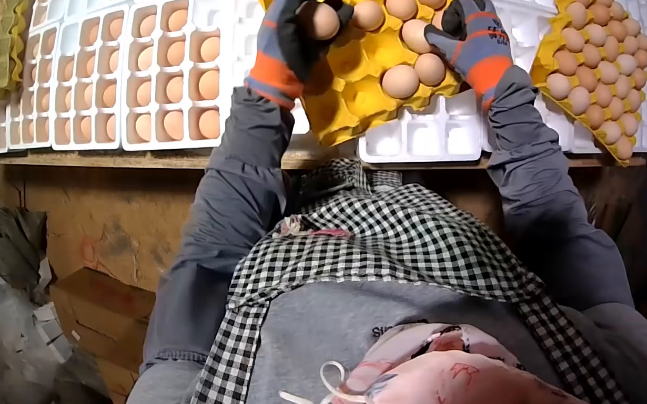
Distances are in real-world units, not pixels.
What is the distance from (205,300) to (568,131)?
576 millimetres

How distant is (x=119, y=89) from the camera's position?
41.7 centimetres

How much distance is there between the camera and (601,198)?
127.2 centimetres

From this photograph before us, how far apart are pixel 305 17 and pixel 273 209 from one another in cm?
20.6

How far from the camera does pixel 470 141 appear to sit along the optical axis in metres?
0.469

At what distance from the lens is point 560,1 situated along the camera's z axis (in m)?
0.359

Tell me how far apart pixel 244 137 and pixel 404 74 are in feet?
0.709

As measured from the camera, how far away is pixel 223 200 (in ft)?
0.953

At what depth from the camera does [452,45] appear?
1.017 feet

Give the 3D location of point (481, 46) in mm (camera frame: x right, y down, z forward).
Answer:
(167, -160, 282)

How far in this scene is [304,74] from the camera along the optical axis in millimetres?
315

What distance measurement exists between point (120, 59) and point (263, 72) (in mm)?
317

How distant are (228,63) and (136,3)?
0.215m

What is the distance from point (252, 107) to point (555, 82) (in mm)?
427

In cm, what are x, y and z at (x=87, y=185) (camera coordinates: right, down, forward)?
(-117.1, -3.5, 128.8)

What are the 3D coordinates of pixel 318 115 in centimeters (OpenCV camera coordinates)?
(-0.7, -11.4, 41.4)

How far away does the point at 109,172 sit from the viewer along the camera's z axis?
126.6 cm

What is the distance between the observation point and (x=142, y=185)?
1.287m
